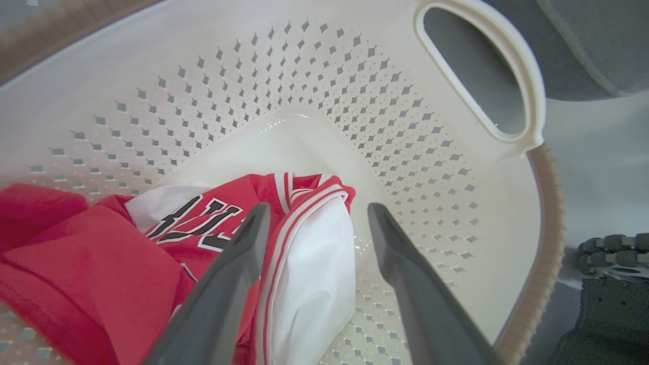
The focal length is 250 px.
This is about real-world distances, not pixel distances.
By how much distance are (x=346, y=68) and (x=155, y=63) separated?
122 millimetres

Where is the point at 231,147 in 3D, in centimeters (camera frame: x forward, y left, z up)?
(24.0, 8.9, 2.7)

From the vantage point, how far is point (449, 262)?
156 millimetres

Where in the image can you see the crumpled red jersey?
(203,228)

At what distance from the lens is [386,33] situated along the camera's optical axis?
15.1 centimetres

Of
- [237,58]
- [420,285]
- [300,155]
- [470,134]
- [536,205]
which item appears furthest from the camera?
[300,155]

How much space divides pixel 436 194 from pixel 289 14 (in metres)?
0.156

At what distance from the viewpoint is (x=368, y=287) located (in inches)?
7.58

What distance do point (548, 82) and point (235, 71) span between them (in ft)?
1.072

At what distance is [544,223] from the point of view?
120 mm

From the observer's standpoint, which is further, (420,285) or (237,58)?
(237,58)

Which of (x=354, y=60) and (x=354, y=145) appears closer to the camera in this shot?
(x=354, y=60)

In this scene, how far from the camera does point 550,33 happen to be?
23.4cm

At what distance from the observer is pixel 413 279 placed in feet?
0.216

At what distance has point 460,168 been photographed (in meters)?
0.157

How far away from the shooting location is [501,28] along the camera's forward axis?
0.348ft

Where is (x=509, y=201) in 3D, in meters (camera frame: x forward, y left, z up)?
(0.135, -0.103, -0.014)

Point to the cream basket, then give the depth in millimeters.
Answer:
(355, 76), 184 millimeters

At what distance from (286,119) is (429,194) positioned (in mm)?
156
